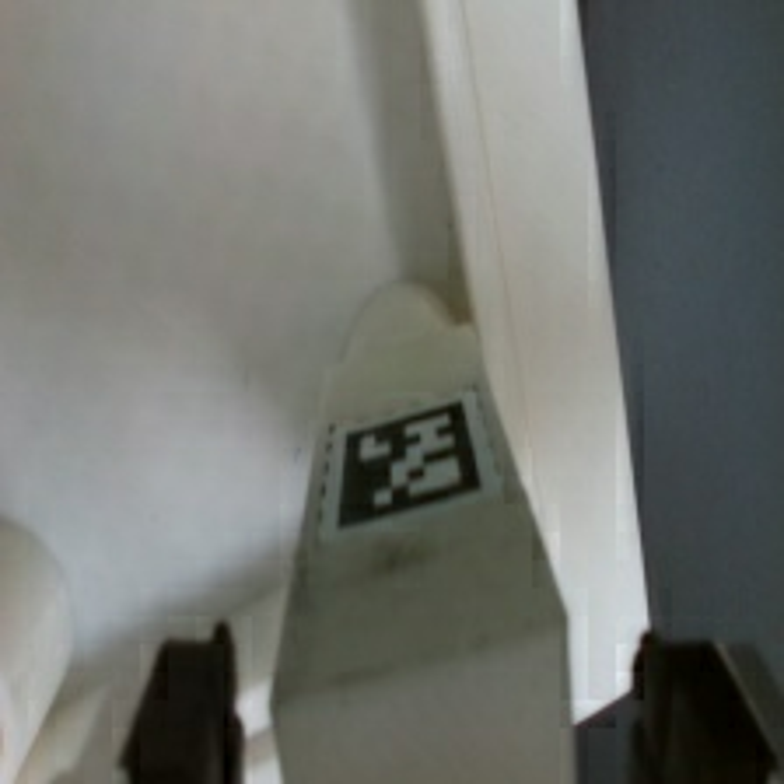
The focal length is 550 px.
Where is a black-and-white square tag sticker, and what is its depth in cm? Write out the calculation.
Location: (411, 463)
Endpoints: (326, 482), (489, 441)
Apparent size = sqrt((489 - 326)^2 + (482 - 441)^2) = 168 px
Physical size ≈ 2.6 cm
Distance = focal length * physical size / apparent size = 550 * 2.6 / 168 = 8.5 cm
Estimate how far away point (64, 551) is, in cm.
15.2
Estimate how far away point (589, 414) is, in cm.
11.9
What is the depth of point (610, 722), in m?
0.17
